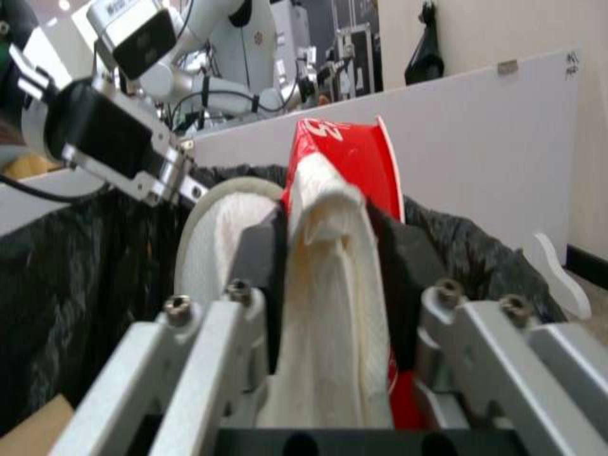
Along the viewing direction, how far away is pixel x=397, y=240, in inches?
4.1 in
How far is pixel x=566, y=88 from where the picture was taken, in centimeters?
67.7 cm
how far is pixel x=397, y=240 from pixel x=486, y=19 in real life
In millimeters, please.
1077 mm
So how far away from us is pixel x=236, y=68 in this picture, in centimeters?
105.3 cm
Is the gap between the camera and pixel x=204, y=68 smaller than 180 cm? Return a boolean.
true
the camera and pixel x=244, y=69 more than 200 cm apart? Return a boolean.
false
